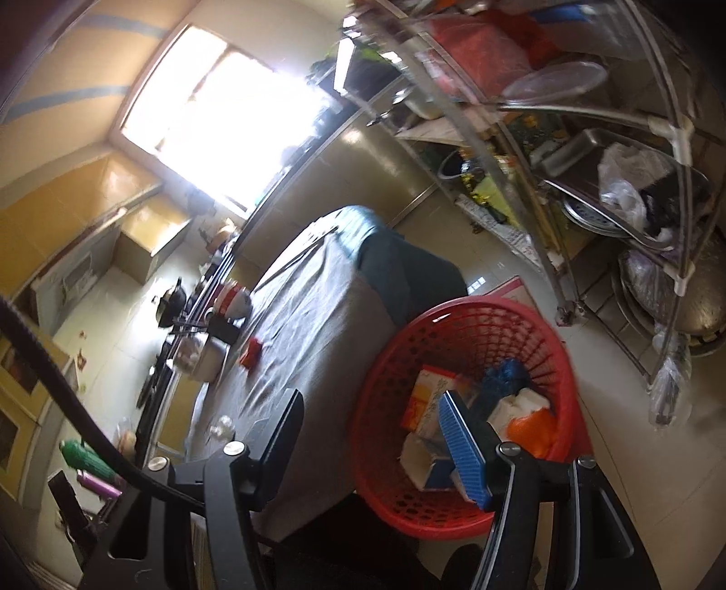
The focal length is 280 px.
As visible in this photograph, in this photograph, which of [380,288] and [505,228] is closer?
[380,288]

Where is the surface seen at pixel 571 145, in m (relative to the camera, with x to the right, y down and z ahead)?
(0.379, -0.325, 0.338)

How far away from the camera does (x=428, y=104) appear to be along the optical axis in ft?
1.851

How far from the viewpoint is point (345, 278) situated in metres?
0.379

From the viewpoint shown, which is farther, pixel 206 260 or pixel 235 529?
pixel 206 260

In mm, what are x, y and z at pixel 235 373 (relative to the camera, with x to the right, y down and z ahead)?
(-326, 132, 626)

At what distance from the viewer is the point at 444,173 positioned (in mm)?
903

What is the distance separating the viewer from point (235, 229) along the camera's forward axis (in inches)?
79.91

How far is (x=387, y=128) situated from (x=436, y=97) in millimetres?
676

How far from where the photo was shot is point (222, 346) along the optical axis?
0.845 meters

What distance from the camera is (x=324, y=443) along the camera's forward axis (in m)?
0.293

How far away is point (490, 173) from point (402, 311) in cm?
32.2

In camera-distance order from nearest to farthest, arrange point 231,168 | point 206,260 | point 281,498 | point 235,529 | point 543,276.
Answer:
point 235,529
point 281,498
point 543,276
point 231,168
point 206,260

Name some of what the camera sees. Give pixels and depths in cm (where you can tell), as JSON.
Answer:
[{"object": "dark cable", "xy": [59, 386]}, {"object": "cartons", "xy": [431, 400], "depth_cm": 30.2}]

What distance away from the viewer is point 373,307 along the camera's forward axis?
1.133ft

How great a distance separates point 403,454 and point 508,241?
2.312ft

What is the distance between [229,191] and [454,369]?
243.6 centimetres

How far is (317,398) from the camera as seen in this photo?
306mm
